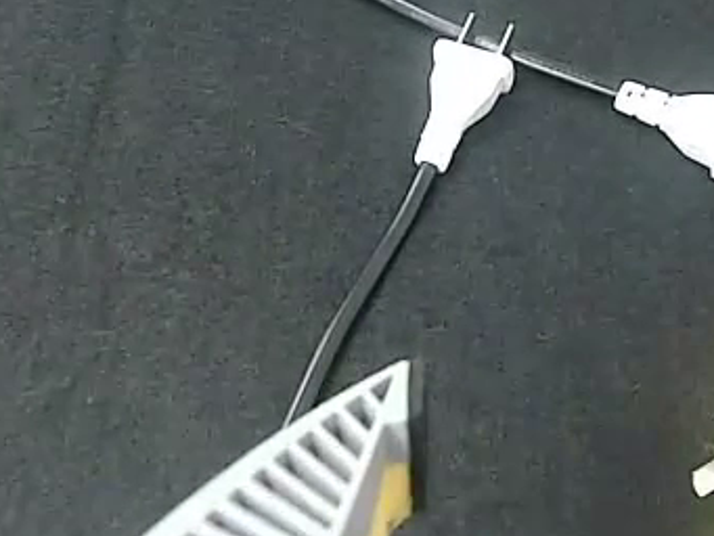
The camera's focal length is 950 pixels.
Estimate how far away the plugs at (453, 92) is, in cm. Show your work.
True size ≈ 2.0 cm
Edges: (429, 88), (497, 100)
Size in pixels = √((497 − 429)² + (100 − 88)²) = 69 px
Distance = focal length × true size / size in pixels = 950 × 2.0 / 69 = 27.5 cm
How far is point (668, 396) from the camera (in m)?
0.234
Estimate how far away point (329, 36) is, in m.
0.293
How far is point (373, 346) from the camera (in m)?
0.237
